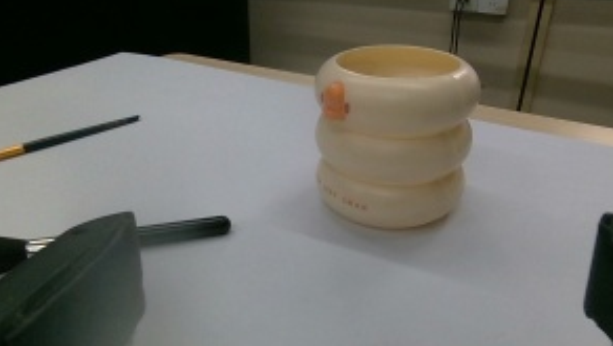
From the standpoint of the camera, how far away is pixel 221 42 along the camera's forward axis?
140.6 centimetres

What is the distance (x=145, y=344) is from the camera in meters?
0.22

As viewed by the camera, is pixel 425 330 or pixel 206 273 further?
pixel 206 273

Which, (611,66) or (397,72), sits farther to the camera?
(611,66)

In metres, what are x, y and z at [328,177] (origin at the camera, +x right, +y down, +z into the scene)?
(0.015, 0.003, 0.300)

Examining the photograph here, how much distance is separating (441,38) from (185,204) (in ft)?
4.51

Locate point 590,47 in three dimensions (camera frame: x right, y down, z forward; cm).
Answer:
(83.1, -36.8, 131.2)

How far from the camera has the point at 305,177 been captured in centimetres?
36.1

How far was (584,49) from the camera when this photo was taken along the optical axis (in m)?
1.32

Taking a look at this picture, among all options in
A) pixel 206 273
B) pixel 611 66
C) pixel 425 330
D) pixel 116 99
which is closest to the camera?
pixel 425 330

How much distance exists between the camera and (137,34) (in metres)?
1.11

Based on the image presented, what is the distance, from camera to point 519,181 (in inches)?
13.60

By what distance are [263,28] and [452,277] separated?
1746 millimetres

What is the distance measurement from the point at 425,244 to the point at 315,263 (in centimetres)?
7.1

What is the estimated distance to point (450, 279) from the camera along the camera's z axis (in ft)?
0.83

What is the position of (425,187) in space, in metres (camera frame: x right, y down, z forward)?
(0.073, 0.009, 0.278)

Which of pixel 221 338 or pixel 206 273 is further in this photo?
pixel 206 273

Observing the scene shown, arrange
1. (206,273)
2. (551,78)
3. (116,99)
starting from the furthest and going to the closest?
(551,78) > (116,99) > (206,273)

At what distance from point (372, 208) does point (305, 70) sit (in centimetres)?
162.0

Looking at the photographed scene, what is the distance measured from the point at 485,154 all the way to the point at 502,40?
3.942 ft

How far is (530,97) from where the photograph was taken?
1.45m

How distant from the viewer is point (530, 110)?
1.47 meters

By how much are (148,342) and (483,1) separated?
1.45 metres
